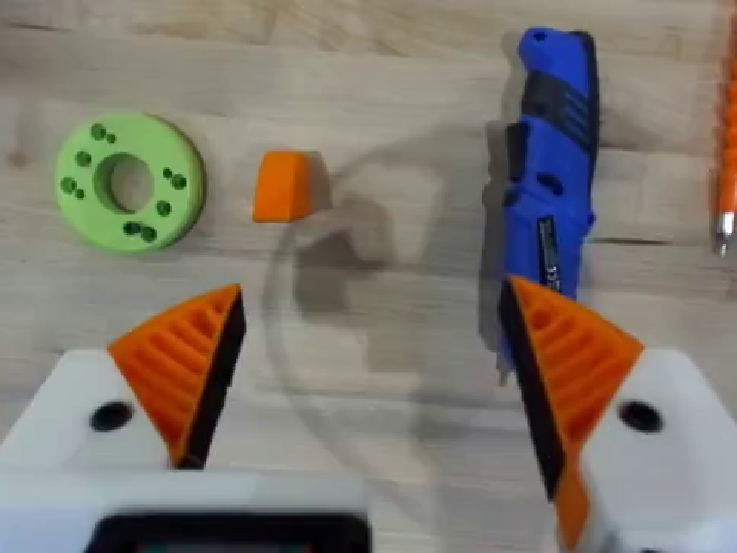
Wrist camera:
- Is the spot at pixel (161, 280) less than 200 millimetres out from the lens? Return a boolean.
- false
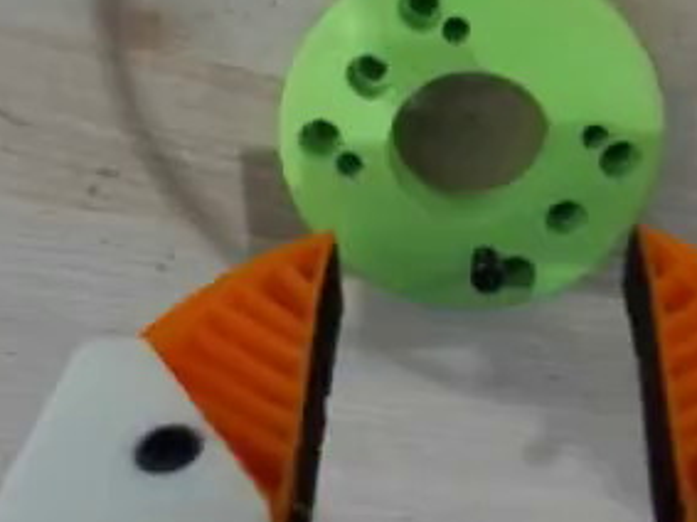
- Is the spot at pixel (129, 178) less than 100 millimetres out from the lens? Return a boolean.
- false
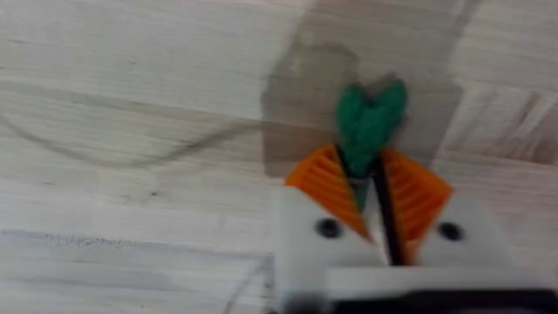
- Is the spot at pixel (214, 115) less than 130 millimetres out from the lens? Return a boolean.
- false
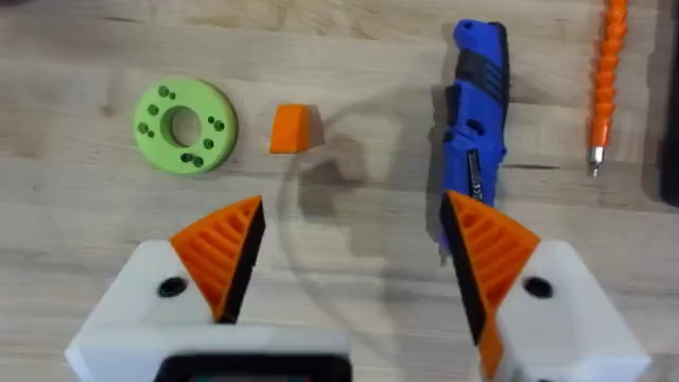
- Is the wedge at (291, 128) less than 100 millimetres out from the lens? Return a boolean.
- false
